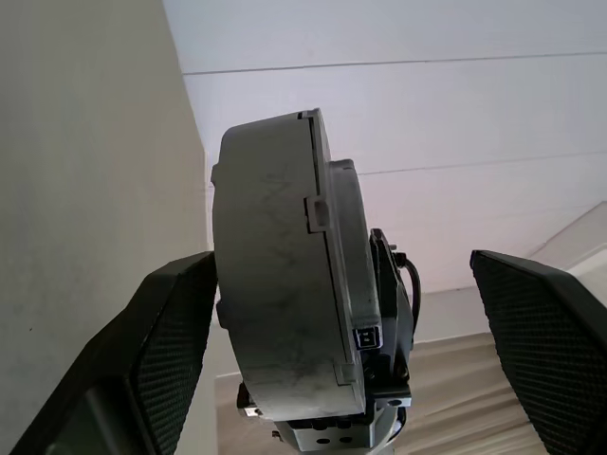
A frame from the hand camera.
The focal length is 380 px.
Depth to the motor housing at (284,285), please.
Maybe 8.5 centimetres.

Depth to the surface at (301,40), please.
Maybe 60.2 centimetres.

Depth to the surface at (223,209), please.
Maybe 9.1 centimetres.

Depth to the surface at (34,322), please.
Maybe 17.6 centimetres.

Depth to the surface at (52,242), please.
Maybe 20.1 centimetres.

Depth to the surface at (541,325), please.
Maybe 7.3 centimetres.

